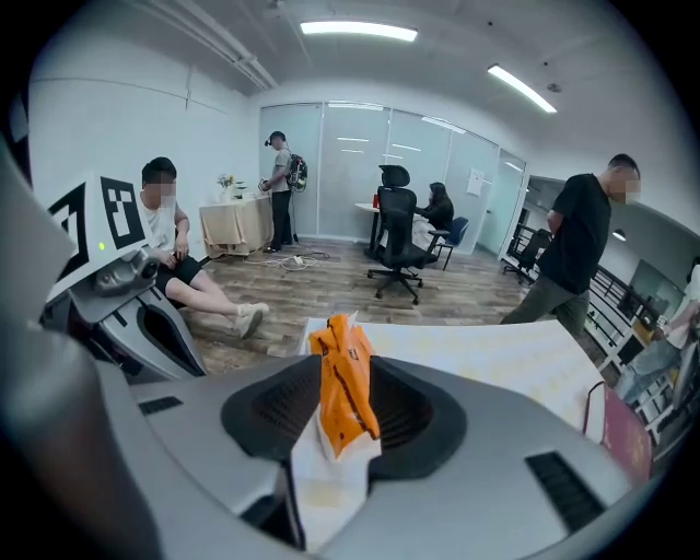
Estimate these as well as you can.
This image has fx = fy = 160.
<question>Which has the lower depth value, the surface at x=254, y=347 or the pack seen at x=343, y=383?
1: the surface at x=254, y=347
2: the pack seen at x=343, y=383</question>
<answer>2: the pack seen at x=343, y=383</answer>
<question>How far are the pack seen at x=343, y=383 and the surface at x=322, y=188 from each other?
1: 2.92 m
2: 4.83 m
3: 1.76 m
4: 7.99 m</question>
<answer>1: 2.92 m</answer>
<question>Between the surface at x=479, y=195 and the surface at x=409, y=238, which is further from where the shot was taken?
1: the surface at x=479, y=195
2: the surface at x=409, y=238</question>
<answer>1: the surface at x=479, y=195</answer>
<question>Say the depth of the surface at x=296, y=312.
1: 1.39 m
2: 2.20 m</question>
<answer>1: 1.39 m</answer>
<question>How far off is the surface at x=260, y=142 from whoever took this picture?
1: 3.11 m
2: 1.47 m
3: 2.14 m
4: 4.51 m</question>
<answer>3: 2.14 m</answer>
